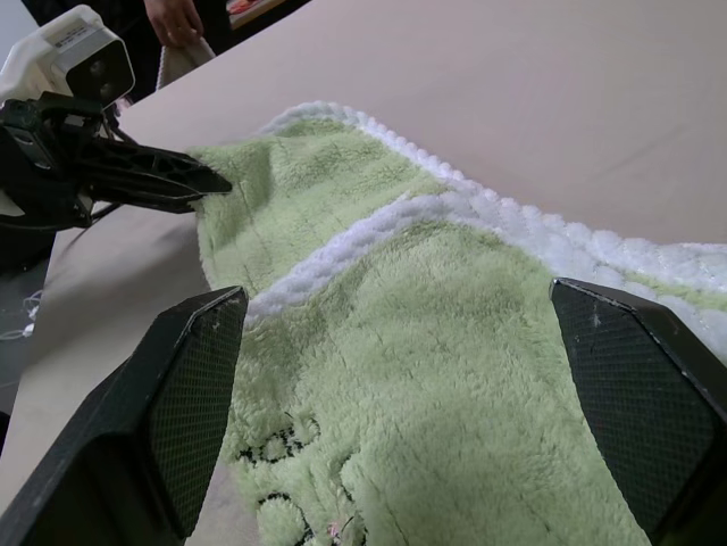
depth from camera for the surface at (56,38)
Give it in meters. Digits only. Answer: 0.232
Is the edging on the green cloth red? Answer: No, it's white.
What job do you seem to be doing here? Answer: I seem to be handling a cloth with two grippers, perhaps to fold it or spread it out.
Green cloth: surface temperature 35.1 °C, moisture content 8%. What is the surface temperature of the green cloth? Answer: 35.1 °C
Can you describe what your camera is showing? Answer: A fuzzy light green cloth with a white braided-looking edge lies on a pale table between my gripper's dark fingers, while another robot gripper holds part of it at the left and a person's hand is visible in the background.
